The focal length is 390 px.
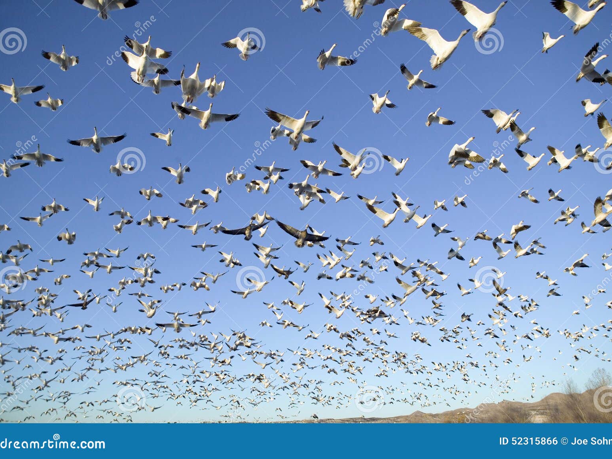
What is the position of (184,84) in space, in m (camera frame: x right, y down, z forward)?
(-5.18, -6.20, 16.97)

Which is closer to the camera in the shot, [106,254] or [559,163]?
[559,163]

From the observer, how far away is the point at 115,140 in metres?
20.5

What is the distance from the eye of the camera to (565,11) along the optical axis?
535 inches

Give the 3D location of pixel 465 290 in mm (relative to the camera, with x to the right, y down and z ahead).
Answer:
(12395, 4737, 30565)

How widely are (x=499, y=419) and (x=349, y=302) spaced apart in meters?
66.8

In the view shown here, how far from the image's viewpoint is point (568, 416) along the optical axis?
6730cm

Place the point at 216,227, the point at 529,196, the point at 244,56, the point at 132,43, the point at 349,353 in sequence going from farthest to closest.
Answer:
the point at 349,353 > the point at 216,227 > the point at 529,196 > the point at 244,56 > the point at 132,43

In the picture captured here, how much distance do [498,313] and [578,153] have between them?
18255 mm

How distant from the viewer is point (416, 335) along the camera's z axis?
112 feet

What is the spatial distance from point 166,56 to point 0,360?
102ft

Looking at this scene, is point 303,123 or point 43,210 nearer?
point 303,123

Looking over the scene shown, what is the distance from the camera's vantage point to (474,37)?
13.9 meters

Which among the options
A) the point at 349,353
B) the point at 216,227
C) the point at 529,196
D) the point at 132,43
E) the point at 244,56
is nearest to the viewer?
the point at 132,43

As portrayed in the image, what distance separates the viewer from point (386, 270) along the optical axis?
30883mm

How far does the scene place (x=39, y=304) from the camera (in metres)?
28.1

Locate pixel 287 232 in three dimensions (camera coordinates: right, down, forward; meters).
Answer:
(-0.79, 0.14, 17.35)

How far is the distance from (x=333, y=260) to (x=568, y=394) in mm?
71702

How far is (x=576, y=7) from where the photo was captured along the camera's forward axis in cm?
1328

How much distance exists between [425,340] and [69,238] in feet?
97.6

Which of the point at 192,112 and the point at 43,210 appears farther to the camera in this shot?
the point at 43,210

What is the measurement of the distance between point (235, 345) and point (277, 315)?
4808mm

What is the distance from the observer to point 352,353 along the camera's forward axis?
129 feet
